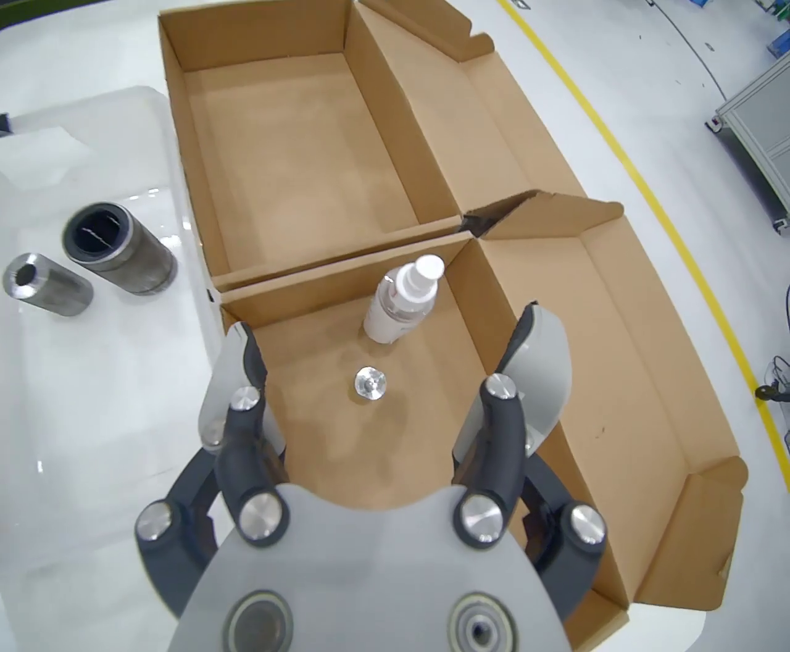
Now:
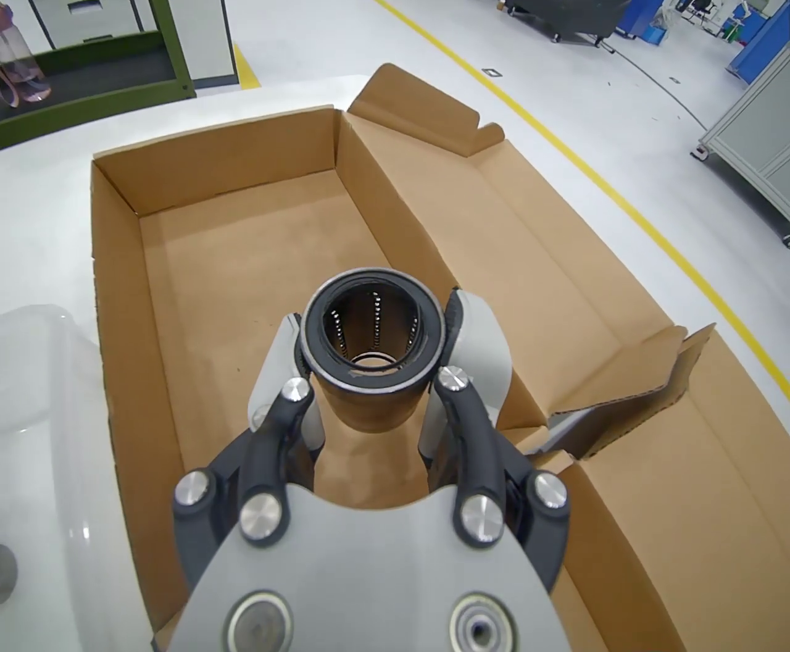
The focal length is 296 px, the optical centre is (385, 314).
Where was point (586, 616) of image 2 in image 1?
[483, 373]
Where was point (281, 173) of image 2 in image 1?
[298, 50]
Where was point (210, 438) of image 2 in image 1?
[239, 225]
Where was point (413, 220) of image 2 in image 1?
[397, 88]
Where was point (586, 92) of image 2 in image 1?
[614, 41]
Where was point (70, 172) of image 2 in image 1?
[122, 34]
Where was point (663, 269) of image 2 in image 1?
[647, 228]
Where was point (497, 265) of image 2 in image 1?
[457, 134]
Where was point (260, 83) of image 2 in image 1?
out of view
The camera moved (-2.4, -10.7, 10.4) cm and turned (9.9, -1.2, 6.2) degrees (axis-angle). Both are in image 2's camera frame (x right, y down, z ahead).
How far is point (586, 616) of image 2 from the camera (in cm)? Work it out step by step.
In image 1: (483, 373)
Lens distortion: too large to triangulate
Depth ≈ 17.7 cm
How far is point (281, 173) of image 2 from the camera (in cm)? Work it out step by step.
In image 1: (298, 50)
Lens distortion: too large to triangulate
Depth ≈ 30.2 cm
